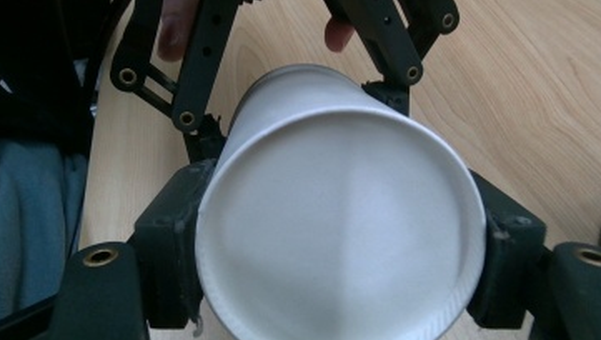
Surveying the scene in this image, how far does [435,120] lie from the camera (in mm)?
242

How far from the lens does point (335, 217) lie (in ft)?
0.233

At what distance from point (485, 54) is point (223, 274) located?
10.88 inches

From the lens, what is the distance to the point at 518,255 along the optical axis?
0.235ft

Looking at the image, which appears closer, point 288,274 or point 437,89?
point 288,274

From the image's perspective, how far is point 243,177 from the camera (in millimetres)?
69

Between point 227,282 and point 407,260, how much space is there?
0.036 m

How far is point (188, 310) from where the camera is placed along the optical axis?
0.072m

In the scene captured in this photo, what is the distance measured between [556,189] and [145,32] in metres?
0.222

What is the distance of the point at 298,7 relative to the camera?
33.4cm

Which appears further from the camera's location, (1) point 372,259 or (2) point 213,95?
(2) point 213,95

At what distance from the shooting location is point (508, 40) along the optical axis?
28.0cm

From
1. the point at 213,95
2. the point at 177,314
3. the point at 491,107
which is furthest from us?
the point at 213,95

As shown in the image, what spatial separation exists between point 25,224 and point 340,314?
202mm

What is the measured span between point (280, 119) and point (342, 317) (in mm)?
42

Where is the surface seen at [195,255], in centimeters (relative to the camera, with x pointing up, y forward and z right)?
(-1.7, 7.2, -2.1)

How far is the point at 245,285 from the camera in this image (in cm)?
7.3

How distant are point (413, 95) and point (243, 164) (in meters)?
0.216

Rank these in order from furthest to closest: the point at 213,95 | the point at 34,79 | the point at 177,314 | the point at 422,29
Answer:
the point at 34,79 > the point at 213,95 > the point at 422,29 > the point at 177,314

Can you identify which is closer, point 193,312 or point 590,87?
point 193,312

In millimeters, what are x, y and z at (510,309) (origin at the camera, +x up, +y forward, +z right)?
(-28, 75, 43)

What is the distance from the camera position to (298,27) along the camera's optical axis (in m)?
0.316

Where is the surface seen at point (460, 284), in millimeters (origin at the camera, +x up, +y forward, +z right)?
(-23, 75, 33)
